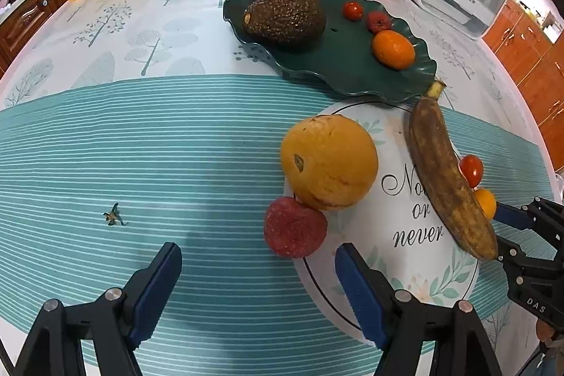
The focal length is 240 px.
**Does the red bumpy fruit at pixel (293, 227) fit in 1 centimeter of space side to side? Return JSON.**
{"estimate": false}

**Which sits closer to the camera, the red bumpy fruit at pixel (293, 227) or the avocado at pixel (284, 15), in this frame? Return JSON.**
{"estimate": "red bumpy fruit"}

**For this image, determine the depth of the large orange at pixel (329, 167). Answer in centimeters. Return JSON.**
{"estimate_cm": 10.7}

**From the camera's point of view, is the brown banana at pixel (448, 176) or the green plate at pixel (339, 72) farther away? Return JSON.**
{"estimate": "green plate"}

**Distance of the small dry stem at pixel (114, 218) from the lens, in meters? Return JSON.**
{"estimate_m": 0.135}

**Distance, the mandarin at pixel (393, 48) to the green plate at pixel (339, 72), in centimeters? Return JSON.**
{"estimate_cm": 6.6}

